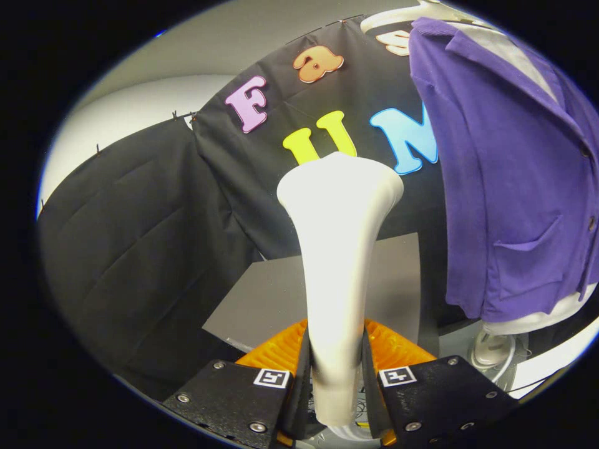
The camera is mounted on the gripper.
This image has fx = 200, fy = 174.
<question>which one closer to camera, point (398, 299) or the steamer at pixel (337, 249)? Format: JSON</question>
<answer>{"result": "steamer at pixel (337, 249)"}</answer>
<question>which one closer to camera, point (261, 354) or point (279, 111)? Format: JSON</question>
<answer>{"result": "point (261, 354)"}</answer>
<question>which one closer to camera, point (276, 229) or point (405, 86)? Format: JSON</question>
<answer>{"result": "point (405, 86)"}</answer>
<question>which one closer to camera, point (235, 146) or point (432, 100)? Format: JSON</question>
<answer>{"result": "point (432, 100)"}</answer>
